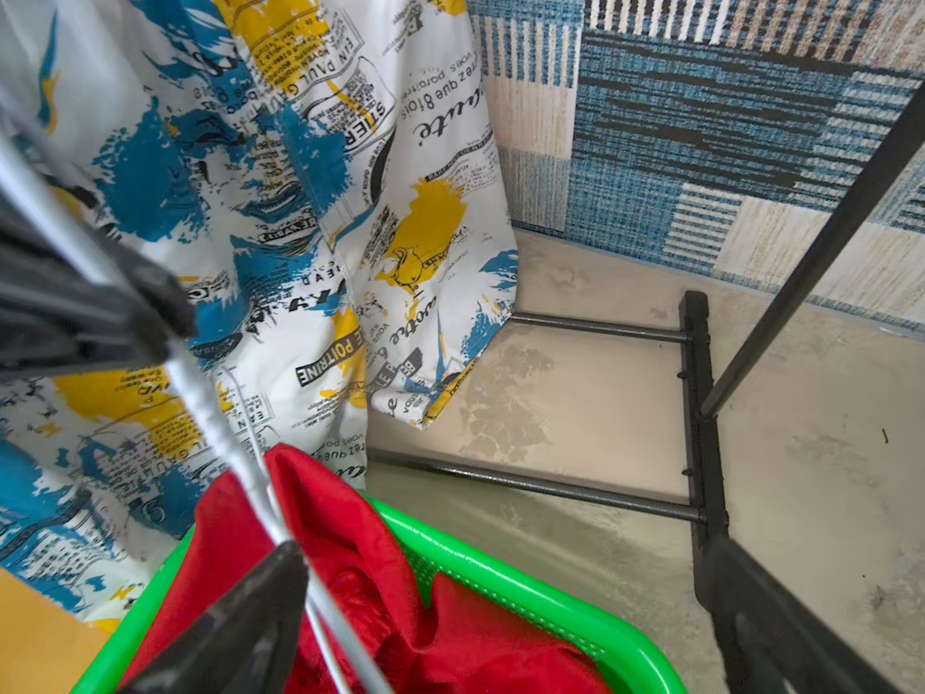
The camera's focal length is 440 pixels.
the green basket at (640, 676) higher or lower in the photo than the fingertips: lower
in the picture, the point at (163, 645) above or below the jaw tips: below
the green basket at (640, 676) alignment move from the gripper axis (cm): right: 8 and down: 23
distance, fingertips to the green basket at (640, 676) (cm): 26
